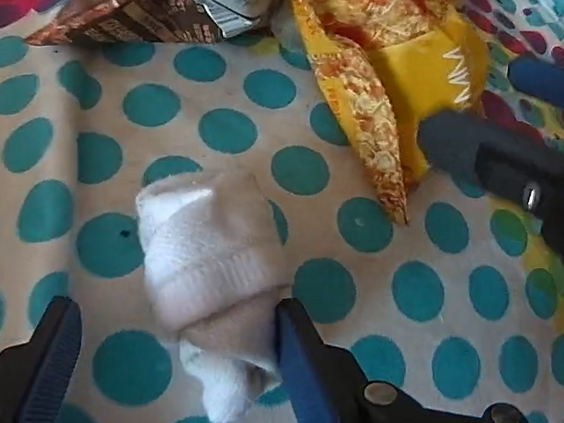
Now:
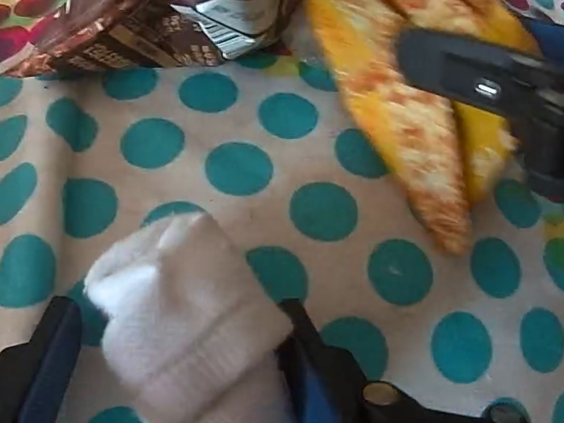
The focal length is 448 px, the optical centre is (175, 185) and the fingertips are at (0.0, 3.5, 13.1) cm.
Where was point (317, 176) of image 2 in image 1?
[295, 140]
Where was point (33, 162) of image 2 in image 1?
[47, 116]
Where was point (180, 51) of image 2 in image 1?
[182, 28]
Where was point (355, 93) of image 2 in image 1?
[324, 76]
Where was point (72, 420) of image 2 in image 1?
[86, 344]
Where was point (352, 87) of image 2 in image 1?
[321, 70]
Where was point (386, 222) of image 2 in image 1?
[352, 182]
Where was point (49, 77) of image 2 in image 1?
[62, 44]
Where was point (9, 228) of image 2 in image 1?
[26, 174]
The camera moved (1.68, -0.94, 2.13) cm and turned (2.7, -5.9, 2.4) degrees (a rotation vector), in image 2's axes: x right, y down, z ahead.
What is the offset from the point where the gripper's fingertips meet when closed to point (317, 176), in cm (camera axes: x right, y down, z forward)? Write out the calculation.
In image 1: (295, 140)
Lens distortion: small
Without the rotation = (295, 140) rotated by (-2.7, 5.9, -2.4) degrees = (344, 154)
Parallax in x = 344 - 317 = 27 px
Pixels from centre = 344 - 175 = 169 px
Depth = (focal length * move right - pixels from centre * move ahead) / parallax = (448 * 1.68 - 169 * 2.13) / 27 = (752.64 - 359.97) / 27 = 392.67 / 27 = 14.5 cm
Right of the camera ~ 4.8 cm
Down from the camera ~ -0.3 cm
Offset = (right, down, depth) - fingertips = (4.8, -0.3, 14.5) - (0.0, 3.5, 13.1) = (4.8, -3.8, 1.4) cm
Between the fingers? no
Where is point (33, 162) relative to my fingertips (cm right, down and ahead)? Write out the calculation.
In image 1: (47, 116)
Lens distortion: small
Without the rotation = (47, 116) rotated by (-2.7, 5.9, -2.4) degrees = (94, 143)
Parallax in x = 94 - 33 = 61 px
Pixels from centre = 94 - 175 = -81 px
Depth = (focal length * move right - pixels from centre * move ahead) / parallax = (448 * 1.68 - (-81) * 2.13) / 61 = (752.64 - (-172.53)) / 61 = 925.17 / 61 = 15.2 cm
Right of the camera ~ -5.0 cm
Down from the camera ~ -0.8 cm
Offset = (right, down, depth) - fingertips = (-5.0, -0.8, 15.2) - (0.0, 3.5, 13.1) = (-5.0, -4.3, 2.1) cm
Between the fingers? no
